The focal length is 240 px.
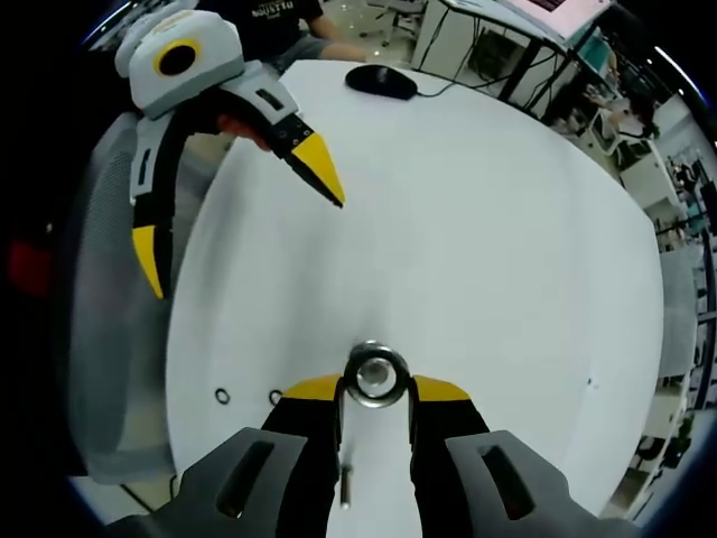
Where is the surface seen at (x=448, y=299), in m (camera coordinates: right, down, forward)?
(0.081, 0.025, 0.227)

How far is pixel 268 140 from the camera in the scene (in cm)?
12.3

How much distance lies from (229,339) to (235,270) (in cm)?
7.0

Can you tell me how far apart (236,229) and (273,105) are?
0.491 feet

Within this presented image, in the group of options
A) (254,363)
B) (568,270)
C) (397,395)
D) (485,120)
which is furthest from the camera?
(485,120)

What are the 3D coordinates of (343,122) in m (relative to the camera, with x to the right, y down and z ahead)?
(-0.031, -0.198, 0.265)

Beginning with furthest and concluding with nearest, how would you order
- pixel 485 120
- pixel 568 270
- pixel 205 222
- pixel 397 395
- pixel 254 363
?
pixel 485 120
pixel 568 270
pixel 205 222
pixel 254 363
pixel 397 395

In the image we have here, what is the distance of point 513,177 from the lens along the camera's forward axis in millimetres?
267

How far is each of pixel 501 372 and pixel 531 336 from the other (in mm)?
59

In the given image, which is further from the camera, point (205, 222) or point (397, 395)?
point (205, 222)

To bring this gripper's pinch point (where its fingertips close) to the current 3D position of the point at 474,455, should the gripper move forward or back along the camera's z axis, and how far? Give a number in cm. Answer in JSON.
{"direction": "back", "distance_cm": 7.9}

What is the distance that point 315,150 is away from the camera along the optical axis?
0.13 metres

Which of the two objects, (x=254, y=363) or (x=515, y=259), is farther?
(x=515, y=259)

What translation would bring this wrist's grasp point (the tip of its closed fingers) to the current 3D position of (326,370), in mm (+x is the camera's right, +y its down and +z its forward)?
(-41, 27, 80)

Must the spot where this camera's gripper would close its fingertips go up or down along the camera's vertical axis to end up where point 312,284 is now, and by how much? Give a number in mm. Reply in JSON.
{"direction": "up", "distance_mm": 53}

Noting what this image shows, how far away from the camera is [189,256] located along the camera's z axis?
0.22 metres

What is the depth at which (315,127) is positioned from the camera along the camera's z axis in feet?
0.86

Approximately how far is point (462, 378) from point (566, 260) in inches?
8.92

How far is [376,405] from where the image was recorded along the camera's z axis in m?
0.12

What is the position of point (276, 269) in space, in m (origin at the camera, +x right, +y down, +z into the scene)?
(-0.089, -0.005, 0.221)

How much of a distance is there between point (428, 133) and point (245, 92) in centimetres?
24.2

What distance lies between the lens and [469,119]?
0.28 m

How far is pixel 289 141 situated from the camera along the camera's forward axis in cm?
12.1

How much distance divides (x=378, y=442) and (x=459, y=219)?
0.823 feet

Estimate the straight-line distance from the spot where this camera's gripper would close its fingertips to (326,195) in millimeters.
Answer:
116

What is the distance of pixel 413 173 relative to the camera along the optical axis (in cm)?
25.3

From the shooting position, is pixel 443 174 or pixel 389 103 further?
pixel 389 103
